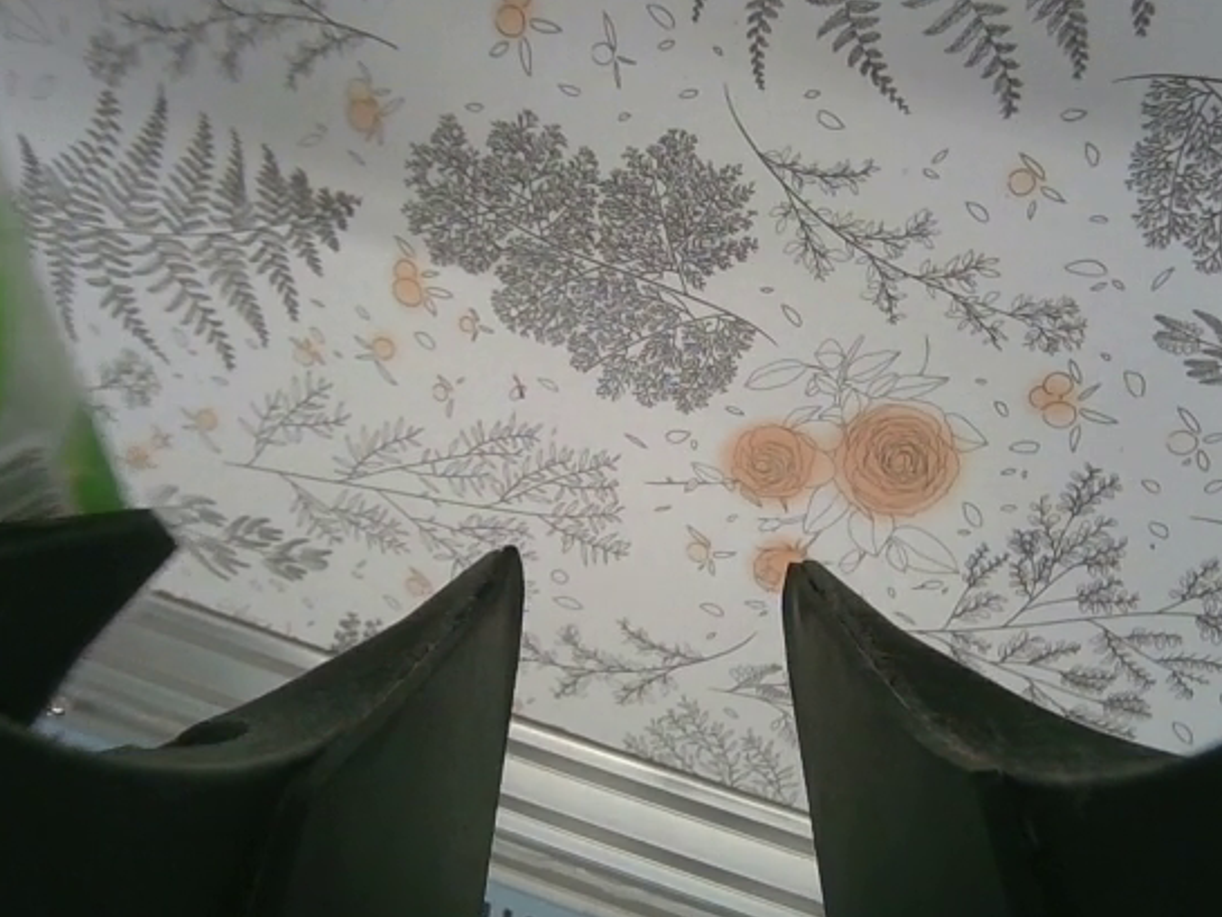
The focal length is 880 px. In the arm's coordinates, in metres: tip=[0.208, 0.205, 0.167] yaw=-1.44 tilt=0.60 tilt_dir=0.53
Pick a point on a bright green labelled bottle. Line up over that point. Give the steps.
Bright green labelled bottle: pixel (21, 451)
Going straight down, the gripper lands at: (779, 377)
Offset right in the image ≈ -0.117 m
Offset up in the image ≈ 0.016 m, ignoring height (the point only appears below the landing spot because of the viewpoint)
Image right, in the arm's axes = (cos(yaw), sin(yaw)) = (cos(-1.44), sin(-1.44)) = (0.130, -0.991)
Image up, in the arm's axes = (-sin(yaw), cos(yaw)) = (0.991, 0.130)
Move = offset right × image right + offset up × image up = -0.117 × (0.130, -0.991) + 0.016 × (0.991, 0.130) = (0.001, 0.118) m
New position = tip + move = (0.208, 0.205) + (0.001, 0.118) = (0.209, 0.323) m
Distance to move = √(0.001² + 0.118²) = 0.118 m
Lined up already (within 0.02 m)? 0.118 ≥ 0.02, so no
